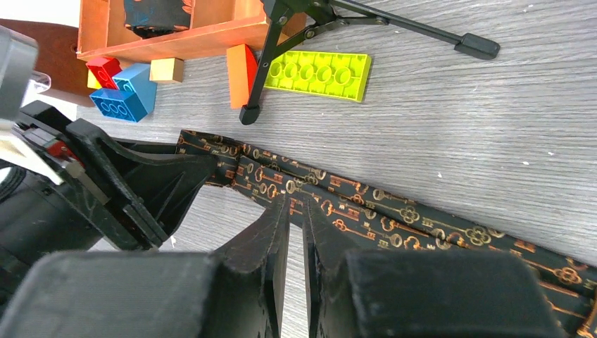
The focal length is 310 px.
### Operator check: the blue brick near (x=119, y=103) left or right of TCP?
Left.

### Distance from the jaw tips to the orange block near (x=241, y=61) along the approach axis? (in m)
0.164m.

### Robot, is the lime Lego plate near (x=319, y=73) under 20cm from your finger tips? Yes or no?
Yes.

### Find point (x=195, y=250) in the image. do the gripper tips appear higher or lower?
Higher.

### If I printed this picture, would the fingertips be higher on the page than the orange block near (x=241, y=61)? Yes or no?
No.

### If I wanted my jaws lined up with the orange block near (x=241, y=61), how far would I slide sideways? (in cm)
Left by 5.0cm.

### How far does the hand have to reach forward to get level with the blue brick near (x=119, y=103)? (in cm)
20.8cm.

